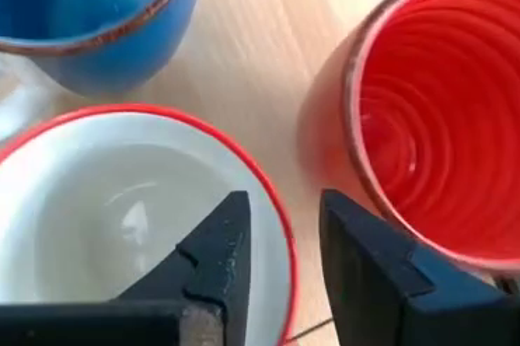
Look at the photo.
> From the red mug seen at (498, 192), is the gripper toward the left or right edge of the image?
Left.
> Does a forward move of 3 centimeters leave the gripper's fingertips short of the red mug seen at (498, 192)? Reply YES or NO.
YES.
